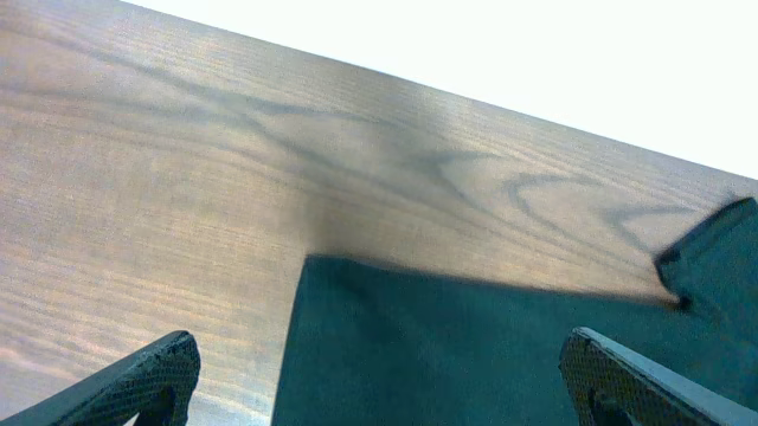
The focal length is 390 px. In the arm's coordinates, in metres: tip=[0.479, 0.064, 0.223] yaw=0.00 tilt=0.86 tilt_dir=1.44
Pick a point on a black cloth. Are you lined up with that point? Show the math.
Black cloth: pixel (419, 349)
Going straight down, the gripper lands at: (335, 364)
Gap right in the picture ≈ 0.070 m
Gap up in the picture ≈ 0.013 m
Picture right, in the arm's axes = (cos(yaw), sin(yaw)) = (cos(0.00), sin(0.00)) = (1.000, 0.000)
Picture up, in the arm's axes = (-sin(yaw), cos(yaw)) = (0.000, 1.000)
Move = gap right × picture right + gap up × picture up = 0.070 × (1.000, 0.000) + 0.013 × (0.000, 1.000) = (0.070, 0.013) m
New position = tip + move = (0.479, 0.064) + (0.070, 0.013) = (0.549, 0.077) m
Distance to move = √(0.070² + 0.013²) = 0.071 m
Lined up (within 0.02 m)? 0.071 ≥ 0.02, so no
